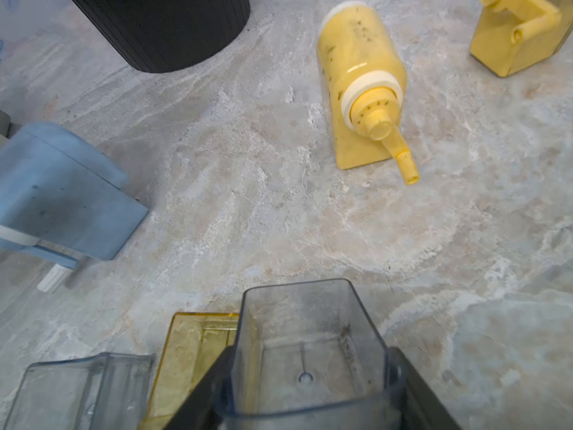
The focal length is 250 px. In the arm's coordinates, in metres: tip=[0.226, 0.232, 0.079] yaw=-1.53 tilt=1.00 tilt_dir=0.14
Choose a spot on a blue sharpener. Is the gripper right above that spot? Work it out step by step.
Blue sharpener: at (53, 192)
Spot straight below the gripper: (337, 365)
Gap right in the picture ~ -0.168 m
Gap up in the picture ~ 0.087 m
Picture right, in the arm's axes = (cos(yaw), sin(yaw)) = (cos(-1.53), sin(-1.53)) = (0.041, -0.999)
Picture up, in the arm's axes = (-sin(yaw), cos(yaw)) = (0.999, 0.041)
Move = gap right * picture right + gap up * picture up = -0.168 * (0.041, -0.999) + 0.087 * (0.999, 0.041) = (0.080, 0.171) m
Target = tip + move = (0.226, 0.232) + (0.080, 0.171) = (0.306, 0.403) m
Distance to move = sqrt(0.080**2 + 0.171**2) = 0.189 m
Lined up (within 0.02 m)? 0.189 >= 0.02, so no
